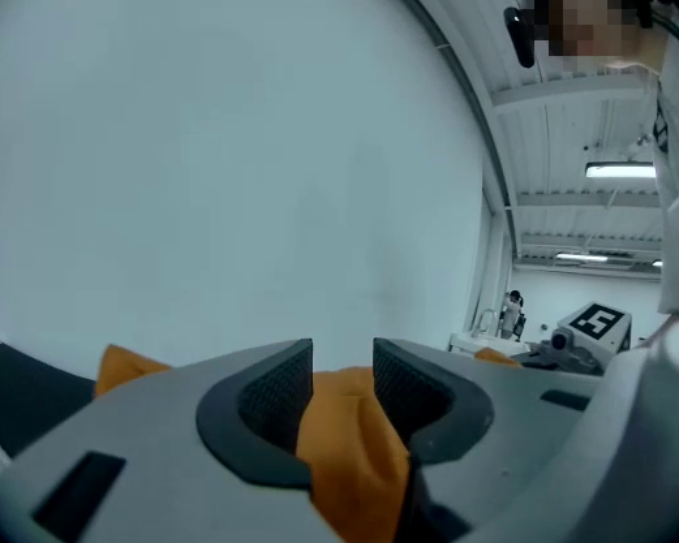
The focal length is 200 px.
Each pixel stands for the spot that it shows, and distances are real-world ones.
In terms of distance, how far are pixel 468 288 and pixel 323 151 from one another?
53.23 inches

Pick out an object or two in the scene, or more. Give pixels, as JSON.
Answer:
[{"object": "cushion", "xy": [346, 436]}]

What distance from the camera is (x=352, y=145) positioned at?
46.3 centimetres

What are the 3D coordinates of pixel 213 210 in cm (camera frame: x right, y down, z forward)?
(-22.3, -10.2, 29.9)

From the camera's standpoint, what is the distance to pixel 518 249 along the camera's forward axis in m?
3.563

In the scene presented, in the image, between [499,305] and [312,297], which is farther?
[499,305]

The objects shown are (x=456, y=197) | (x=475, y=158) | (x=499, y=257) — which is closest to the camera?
(x=456, y=197)

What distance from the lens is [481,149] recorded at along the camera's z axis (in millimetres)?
1403

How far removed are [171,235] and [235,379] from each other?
1.068 ft

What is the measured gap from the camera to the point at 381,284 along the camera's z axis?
604mm

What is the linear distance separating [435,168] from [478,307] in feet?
8.345

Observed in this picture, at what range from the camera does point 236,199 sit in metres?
0.321

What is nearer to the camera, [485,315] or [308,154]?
[308,154]

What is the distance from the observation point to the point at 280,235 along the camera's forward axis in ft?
1.265

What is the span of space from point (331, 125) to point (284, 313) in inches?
18.42

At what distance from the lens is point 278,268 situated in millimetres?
394

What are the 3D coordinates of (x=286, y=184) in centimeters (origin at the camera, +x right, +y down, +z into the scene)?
(-11.2, -17.9, 37.3)

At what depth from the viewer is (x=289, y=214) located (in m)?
0.391
